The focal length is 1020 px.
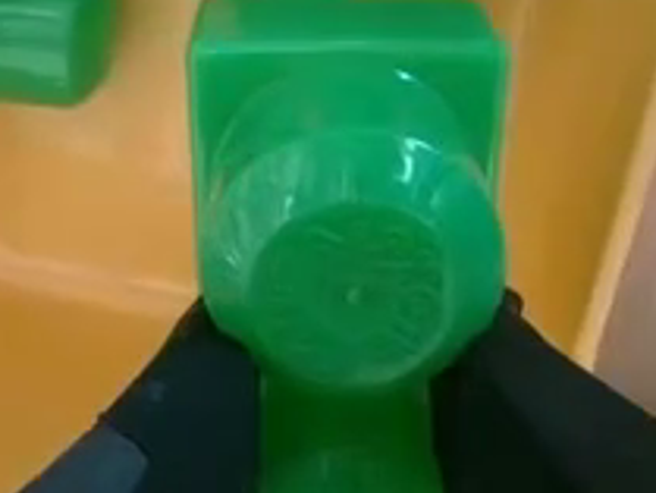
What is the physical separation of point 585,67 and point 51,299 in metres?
0.109

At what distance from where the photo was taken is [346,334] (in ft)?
0.304

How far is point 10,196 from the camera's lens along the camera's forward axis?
0.193 m

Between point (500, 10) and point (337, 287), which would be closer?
point (337, 287)

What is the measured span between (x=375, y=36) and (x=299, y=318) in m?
0.031

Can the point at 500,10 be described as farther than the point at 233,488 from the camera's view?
Yes

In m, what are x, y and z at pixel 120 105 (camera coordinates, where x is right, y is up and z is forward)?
(-0.038, 0.026, 0.183)

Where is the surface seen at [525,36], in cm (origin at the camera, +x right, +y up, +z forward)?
(3.3, 3.6, 17.3)

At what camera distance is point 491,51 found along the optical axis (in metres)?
0.102

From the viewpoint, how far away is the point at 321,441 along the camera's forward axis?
0.102 metres

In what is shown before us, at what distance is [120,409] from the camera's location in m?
0.077

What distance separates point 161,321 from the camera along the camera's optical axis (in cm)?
20.1

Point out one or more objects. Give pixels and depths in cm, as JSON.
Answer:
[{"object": "green block", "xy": [349, 199], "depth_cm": 8.9}]

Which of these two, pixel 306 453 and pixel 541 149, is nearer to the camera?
pixel 306 453

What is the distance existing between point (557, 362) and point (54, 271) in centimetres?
13.3

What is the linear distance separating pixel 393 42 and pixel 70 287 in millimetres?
116

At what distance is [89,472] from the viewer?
0.220ft

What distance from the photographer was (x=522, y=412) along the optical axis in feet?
0.258
